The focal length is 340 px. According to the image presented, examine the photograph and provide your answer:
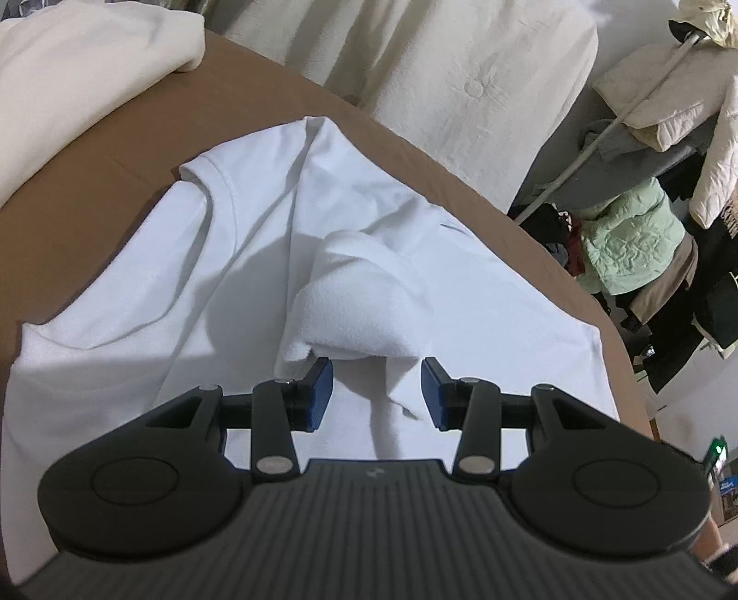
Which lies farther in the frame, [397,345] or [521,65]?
[521,65]

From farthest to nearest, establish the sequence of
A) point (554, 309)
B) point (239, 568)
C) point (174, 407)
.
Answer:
point (554, 309) > point (174, 407) > point (239, 568)

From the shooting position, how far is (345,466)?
0.063 meters

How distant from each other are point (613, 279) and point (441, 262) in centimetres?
111.7

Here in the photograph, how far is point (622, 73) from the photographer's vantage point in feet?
2.380

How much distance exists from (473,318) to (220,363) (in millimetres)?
243

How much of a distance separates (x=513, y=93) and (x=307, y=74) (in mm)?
486

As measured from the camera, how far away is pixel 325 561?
0.039 metres

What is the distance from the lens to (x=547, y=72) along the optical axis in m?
0.643

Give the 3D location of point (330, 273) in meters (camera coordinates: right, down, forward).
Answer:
(-0.021, -0.011, 0.171)

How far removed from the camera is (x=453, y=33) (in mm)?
572

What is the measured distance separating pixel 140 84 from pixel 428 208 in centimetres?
32.2

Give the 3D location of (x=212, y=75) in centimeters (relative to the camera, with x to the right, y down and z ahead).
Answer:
(-21.7, -29.8, 35.9)

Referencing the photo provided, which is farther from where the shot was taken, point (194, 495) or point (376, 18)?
point (376, 18)

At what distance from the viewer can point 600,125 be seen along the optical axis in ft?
2.696

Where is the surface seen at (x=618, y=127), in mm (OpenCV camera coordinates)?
(730, -498, 733)

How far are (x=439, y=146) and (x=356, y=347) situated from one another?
0.702m

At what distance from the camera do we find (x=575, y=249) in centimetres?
111.2

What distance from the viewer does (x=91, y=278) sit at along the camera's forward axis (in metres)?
0.153

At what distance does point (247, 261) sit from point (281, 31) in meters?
0.683

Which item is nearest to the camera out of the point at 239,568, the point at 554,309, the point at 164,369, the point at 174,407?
the point at 239,568

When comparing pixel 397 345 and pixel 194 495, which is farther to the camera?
pixel 397 345

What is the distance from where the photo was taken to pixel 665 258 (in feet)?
3.139
